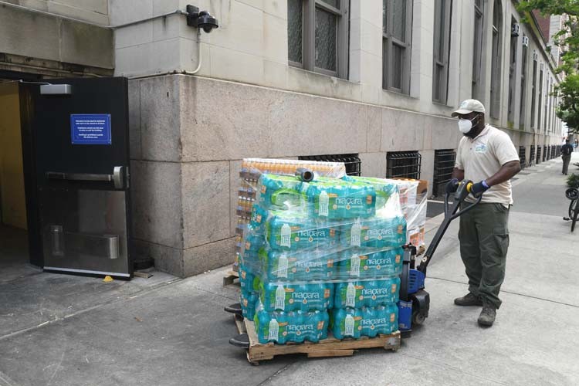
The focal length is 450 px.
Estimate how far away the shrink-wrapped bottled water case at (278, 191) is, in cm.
350.0
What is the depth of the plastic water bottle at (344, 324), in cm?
356.1
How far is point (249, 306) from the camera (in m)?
3.87
